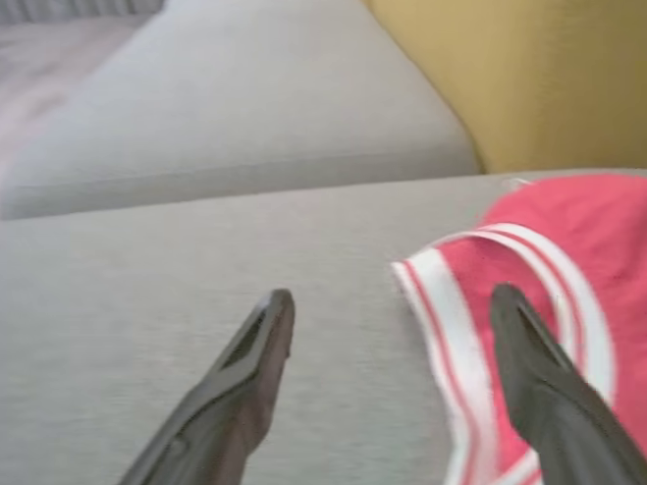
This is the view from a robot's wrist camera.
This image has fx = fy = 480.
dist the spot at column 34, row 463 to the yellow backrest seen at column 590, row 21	52.3 cm.
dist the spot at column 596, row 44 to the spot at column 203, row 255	40.8 cm.
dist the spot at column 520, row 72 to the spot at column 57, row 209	51.1 cm.
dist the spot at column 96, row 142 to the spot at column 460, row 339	50.9 cm.
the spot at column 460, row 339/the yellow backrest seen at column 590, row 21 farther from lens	The yellow backrest seen at column 590, row 21.
